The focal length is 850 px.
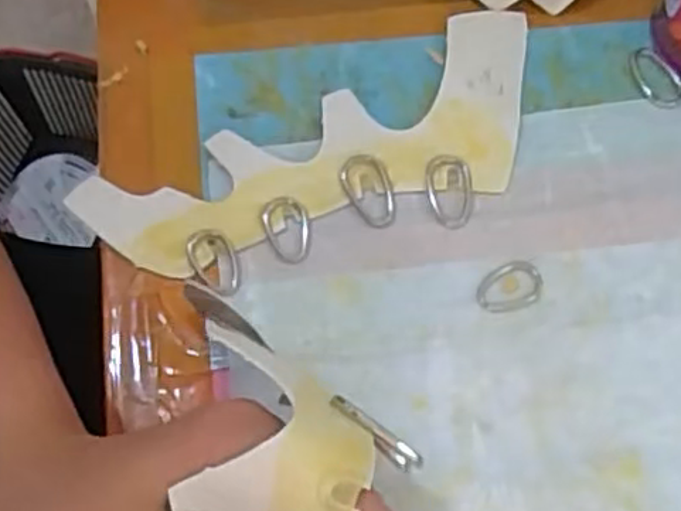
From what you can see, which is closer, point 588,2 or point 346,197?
point 346,197

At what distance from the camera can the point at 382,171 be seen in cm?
38.3

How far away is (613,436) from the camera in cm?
33.8

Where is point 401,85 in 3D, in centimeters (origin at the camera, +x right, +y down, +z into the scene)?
(2.9, -8.0, 40.1)

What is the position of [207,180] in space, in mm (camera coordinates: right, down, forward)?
(-60, -34, 382)

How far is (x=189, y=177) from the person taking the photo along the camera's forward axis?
1.251ft

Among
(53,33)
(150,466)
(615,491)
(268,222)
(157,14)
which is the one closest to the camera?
(150,466)

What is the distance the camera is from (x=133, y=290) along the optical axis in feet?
1.188

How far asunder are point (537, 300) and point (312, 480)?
0.558ft

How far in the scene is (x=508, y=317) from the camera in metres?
0.359

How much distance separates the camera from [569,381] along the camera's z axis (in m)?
0.348

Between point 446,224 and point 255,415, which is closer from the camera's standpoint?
point 255,415

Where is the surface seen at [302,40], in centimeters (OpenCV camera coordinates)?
(-1.9, -10.5, 41.5)

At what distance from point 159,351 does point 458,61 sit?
0.194 m

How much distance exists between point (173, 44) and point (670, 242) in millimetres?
248

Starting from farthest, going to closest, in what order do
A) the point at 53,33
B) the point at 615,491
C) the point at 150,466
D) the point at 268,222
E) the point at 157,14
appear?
the point at 53,33, the point at 157,14, the point at 268,222, the point at 615,491, the point at 150,466

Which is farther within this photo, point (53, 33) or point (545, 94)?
point (53, 33)

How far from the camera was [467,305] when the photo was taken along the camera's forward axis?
1.185 ft

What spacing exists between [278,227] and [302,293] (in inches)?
1.29

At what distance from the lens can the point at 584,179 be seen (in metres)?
0.387

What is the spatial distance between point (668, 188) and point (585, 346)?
8.8 cm

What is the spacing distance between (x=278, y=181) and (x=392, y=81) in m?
0.076

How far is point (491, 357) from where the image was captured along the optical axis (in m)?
0.352
